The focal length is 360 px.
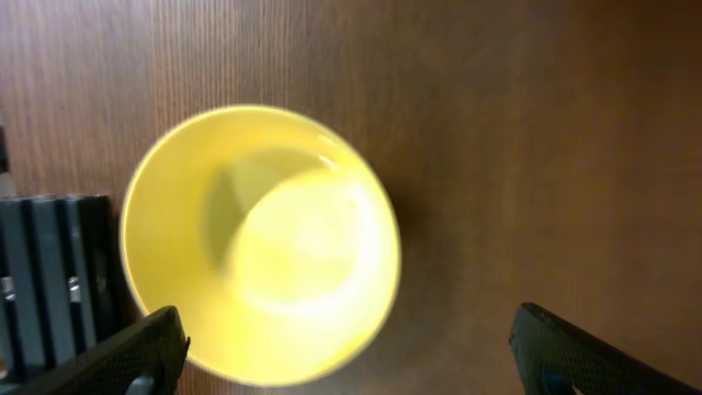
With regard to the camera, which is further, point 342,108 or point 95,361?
point 342,108

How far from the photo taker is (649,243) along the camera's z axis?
0.18 metres

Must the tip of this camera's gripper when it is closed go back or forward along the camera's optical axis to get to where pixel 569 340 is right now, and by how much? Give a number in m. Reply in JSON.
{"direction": "back", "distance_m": 0.023}

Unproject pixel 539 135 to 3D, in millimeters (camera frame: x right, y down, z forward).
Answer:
(96, -33, 183)

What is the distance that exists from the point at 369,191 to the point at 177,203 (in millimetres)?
97

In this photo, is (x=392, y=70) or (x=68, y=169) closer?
(x=392, y=70)

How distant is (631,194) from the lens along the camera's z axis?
0.596 ft

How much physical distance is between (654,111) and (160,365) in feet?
0.76

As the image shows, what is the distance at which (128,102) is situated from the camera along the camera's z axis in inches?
7.98

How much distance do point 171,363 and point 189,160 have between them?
0.354 feet

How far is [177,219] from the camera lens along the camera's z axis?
177 millimetres

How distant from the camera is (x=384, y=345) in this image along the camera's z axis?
20.5 cm

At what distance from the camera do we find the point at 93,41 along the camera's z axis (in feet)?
0.66

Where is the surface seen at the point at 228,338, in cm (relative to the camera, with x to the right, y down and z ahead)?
(-6.0, 6.7, 17.1)

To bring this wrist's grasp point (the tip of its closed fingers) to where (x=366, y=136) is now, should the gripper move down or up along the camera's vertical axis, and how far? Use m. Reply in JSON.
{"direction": "up", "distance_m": 0.067}

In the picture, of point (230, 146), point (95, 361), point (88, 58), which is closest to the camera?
point (95, 361)

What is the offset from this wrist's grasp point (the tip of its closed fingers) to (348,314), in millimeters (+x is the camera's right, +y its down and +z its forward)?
(-1, 27, 92)

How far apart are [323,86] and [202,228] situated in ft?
0.33

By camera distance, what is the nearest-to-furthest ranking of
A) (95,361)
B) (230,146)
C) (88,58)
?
(95,361), (230,146), (88,58)

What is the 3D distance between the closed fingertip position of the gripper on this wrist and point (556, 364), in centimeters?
4.9

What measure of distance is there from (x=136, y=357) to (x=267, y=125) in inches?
4.62

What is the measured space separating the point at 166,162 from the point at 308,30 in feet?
0.33

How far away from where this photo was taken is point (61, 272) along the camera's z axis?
0.19 meters

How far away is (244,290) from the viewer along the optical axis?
0.20 metres

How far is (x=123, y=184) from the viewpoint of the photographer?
0.21 metres

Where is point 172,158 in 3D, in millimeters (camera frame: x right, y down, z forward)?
(-83, -19, 164)
